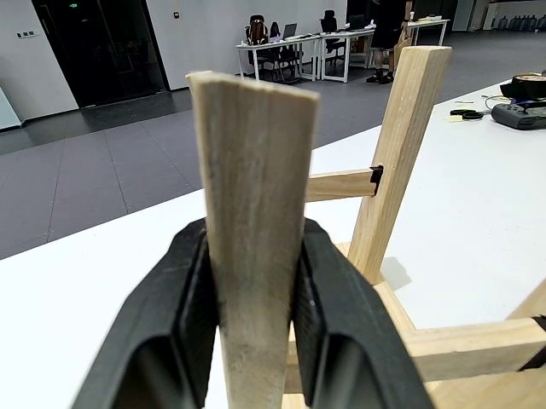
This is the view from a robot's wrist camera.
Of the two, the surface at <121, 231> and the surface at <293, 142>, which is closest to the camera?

the surface at <293, 142>

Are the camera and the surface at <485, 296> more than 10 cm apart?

yes

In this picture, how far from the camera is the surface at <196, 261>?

approximately 6.5 cm

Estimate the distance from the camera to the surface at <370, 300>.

approximately 5.8 cm

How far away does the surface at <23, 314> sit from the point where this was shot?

approximately 32.6 cm

